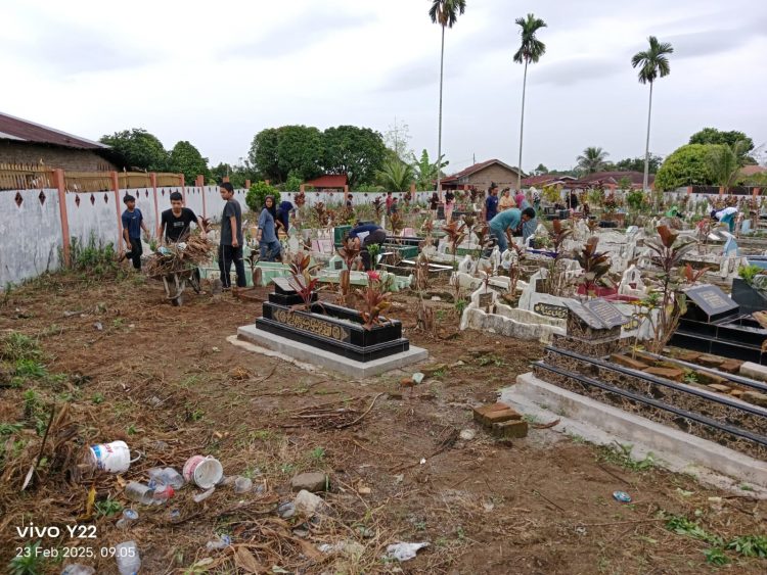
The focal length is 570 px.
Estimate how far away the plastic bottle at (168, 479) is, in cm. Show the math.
Edge pixels: (148, 475), (184, 480)
True size ≈ 21.6 cm
Size in pixels = √((184 − 148)² + (480 − 475)²) = 36 px
Distance from the camera = focal length × true size / size in pixels = 570 × 21.6 / 36 = 342.0 cm
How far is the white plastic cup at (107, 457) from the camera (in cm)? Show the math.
Edge pixels: (89, 457), (130, 457)
True size ≈ 24.6 cm
Size in pixels = 130 − 89 = 41 px
Distance from the camera = focal length × true size / size in pixels = 570 × 24.6 / 41 = 342.0 cm
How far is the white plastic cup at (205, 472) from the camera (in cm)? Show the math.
Edge pixels: (182, 472), (223, 472)
True size ≈ 24.7 cm
Size in pixels = 223 − 182 = 41 px
Distance from the camera = focal length × true size / size in pixels = 570 × 24.7 / 41 = 343.4 cm
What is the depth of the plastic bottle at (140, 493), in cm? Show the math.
Edge pixels: (124, 487), (153, 498)
True size ≈ 17.5 cm
Size in pixels = √((153 − 124)² + (498 − 487)²) = 31 px
Distance from the camera = focal length × true size / size in pixels = 570 × 17.5 / 31 = 321.8 cm
